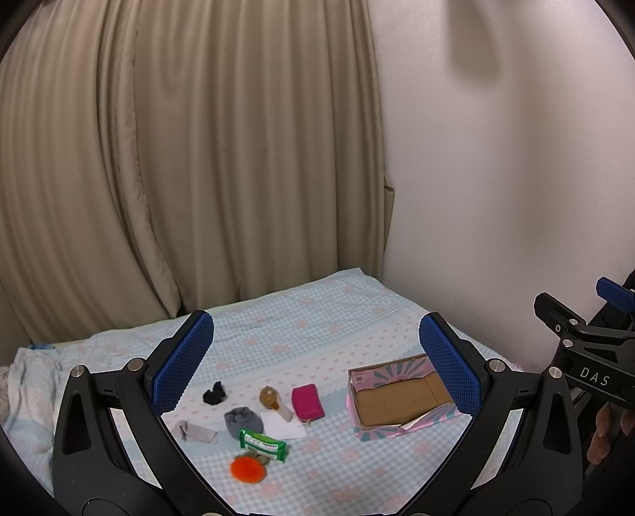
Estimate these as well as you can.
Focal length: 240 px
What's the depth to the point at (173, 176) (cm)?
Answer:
83.8 cm
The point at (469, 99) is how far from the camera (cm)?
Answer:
62.2 cm
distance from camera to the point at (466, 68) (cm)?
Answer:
57.1 cm
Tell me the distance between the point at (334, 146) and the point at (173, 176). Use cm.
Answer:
70.0 cm
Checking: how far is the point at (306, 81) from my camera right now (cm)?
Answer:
87.8 cm
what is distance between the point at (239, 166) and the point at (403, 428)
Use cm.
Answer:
98.1 cm
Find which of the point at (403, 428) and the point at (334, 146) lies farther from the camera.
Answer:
the point at (334, 146)
